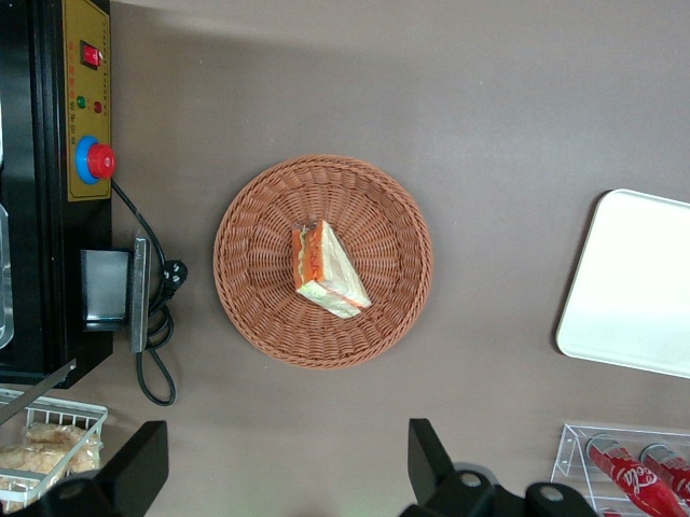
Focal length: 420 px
**Question:** I need the width of the basket at pixel (259, 215).
A: 0.613 m
B: 0.292 m
C: 0.139 m
D: 1.287 m
**Answer:** B

**Question:** In the actual world, the basket at pixel (259, 215) is how far from the tray at pixel (631, 291)?
A: 0.928 m
B: 0.576 m
**Answer:** B

